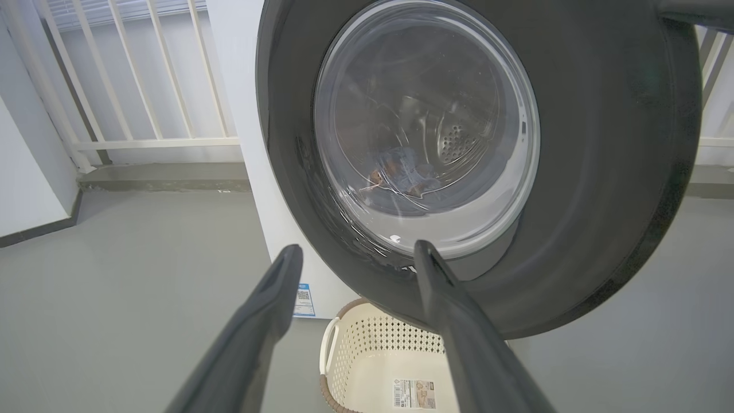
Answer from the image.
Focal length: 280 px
> how far is the surface at (107, 102) from the surface at (81, 263) in real life
Report lengths in meters.
Estimated: 0.784 m.
> Which one is more distant from the lens: the surface at (403, 104) or the surface at (81, 263)?
Probably the surface at (81, 263).
> I'm trying to figure out if the surface at (190, 80) or the surface at (580, 363) is closer to the camera. Which?
It's the surface at (580, 363).
> Estimate the camera's range to the surface at (210, 217). Report lengths in meters.
Around 1.052 m.
> Of the surface at (107, 102) and the surface at (560, 383), which one is farther from the camera?
The surface at (107, 102) is farther.
> Can you estimate how far the surface at (190, 80) is from the surface at (580, 363)? Report lengths in meters.
Estimated: 1.560 m.
> how far apart the surface at (210, 217) and the surface at (403, 104)
Report lengths in meters.
Straight line: 0.921 m.
